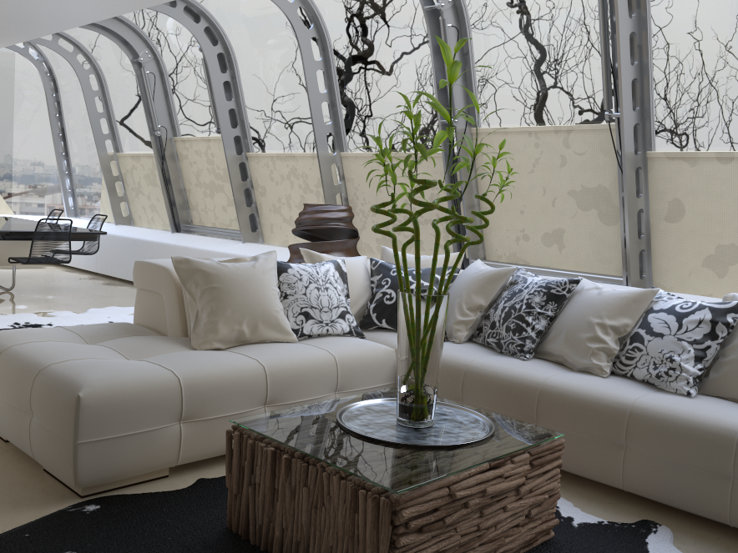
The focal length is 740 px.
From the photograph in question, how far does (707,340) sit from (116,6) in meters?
5.77

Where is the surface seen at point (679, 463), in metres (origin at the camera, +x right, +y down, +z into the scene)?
(1.30, 0.78, 3.09)

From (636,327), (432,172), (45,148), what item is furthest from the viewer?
(45,148)

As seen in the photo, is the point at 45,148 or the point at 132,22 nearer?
the point at 132,22

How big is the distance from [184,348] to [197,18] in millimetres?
5055

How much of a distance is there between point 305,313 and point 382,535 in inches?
81.6

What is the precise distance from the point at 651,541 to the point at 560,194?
3.13 m

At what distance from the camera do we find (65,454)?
2.99m

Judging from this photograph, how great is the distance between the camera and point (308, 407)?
3.04 meters

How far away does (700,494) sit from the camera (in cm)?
304

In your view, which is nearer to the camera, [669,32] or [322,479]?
[322,479]

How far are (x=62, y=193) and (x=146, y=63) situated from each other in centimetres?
375

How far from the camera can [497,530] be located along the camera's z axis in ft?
8.53

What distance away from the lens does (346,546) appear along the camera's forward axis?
2.37 metres

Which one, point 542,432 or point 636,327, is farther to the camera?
point 636,327

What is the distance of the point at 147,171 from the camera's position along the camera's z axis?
992 centimetres

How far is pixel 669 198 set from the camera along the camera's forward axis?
16.3 ft

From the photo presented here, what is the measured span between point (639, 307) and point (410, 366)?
153cm

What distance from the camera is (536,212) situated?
5.76 metres

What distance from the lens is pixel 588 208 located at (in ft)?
17.8

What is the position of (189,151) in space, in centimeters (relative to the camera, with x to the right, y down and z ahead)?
(-218, -152, 901)

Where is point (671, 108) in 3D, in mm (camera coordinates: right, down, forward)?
(2000, -1109, 4830)

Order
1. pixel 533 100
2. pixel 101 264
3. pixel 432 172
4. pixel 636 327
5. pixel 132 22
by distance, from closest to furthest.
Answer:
pixel 636 327, pixel 533 100, pixel 432 172, pixel 132 22, pixel 101 264
